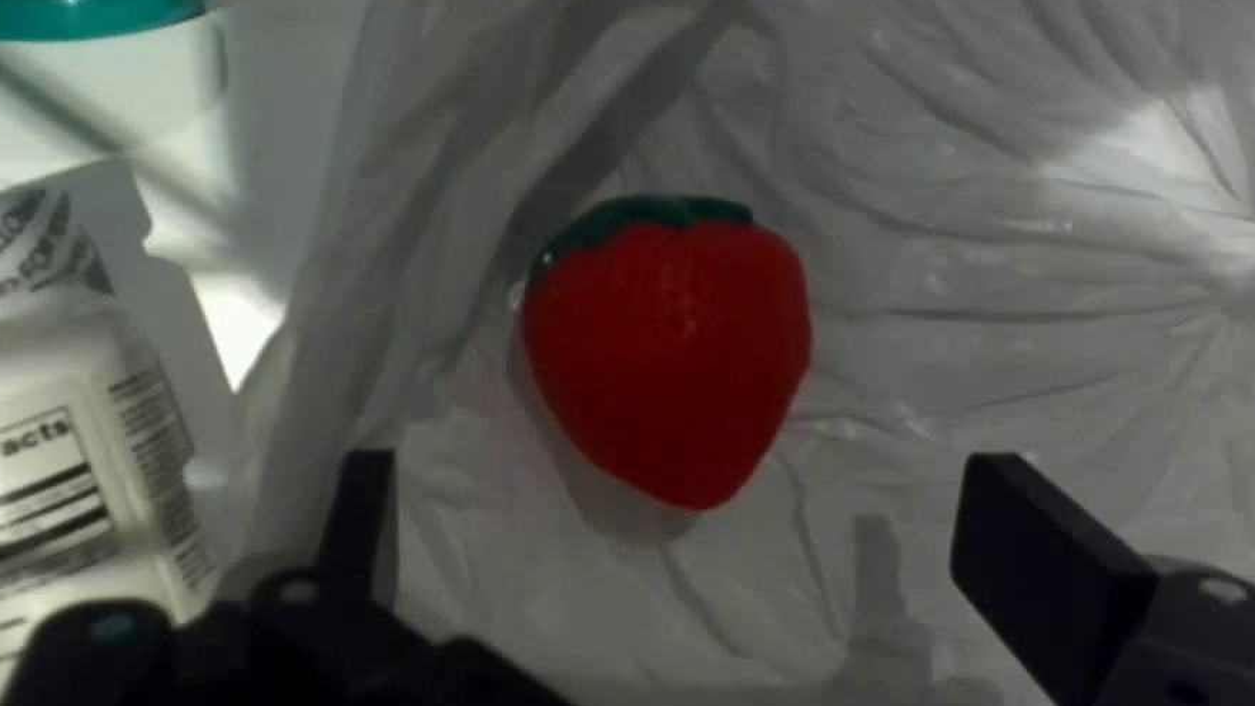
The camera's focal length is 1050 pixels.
Question: If the white supplement bottle @ (13, 432) were pushed sideways toward the image's middle, would it go left or right?
Answer: Right

Question: If the gripper were lined up over the white supplement bottle @ (13, 432) but meant to reach the red toy strawberry @ (666, 300), which way should it shift in the image, left or right?
Answer: Right

Question: Sliding a ruler held flat across the picture from its top edge downward, which of the red toy strawberry @ (666, 300) or the white supplement bottle @ (13, 432) does the ruler reach first?
Answer: The red toy strawberry

Question: Pulling a blind down over this picture from the top, which disappears first: the white supplement bottle @ (13, 432) or the red toy strawberry @ (666, 300)?
Answer: The red toy strawberry

